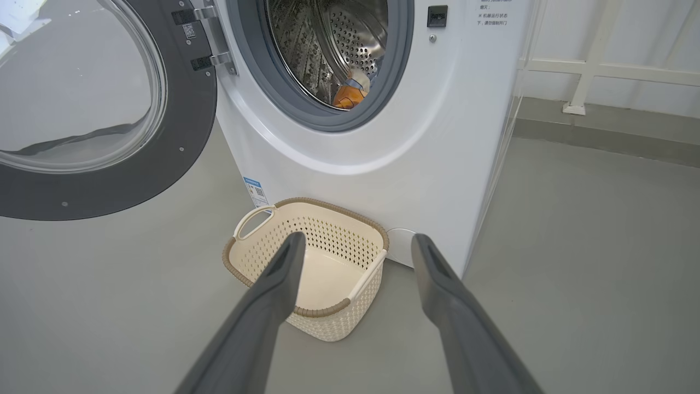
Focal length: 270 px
Would you say the white railing at pixel <601, 71> lies more than 2000 millimetres from where the camera is? (Y/N) N
depth check: pixel <495, 228> vs pixel <468, 236>, which is farther pixel <495, 228>
Pixel <72, 83> vs the basket at pixel <332, 273>: is the first one nearer the camera? (Y/N) Y
What's the camera depth reading for the drum at pixel <303, 45>? No need to be exact. Don't use digits. five hundred fifty-one millimetres
Tell me which of pixel <170, 181> and pixel <567, 193> sits nearer to the lens. pixel <170, 181>
Give me the range from the camera to pixel <182, 46>. No need to be exact. Don't use digits. four hundred fifteen millimetres
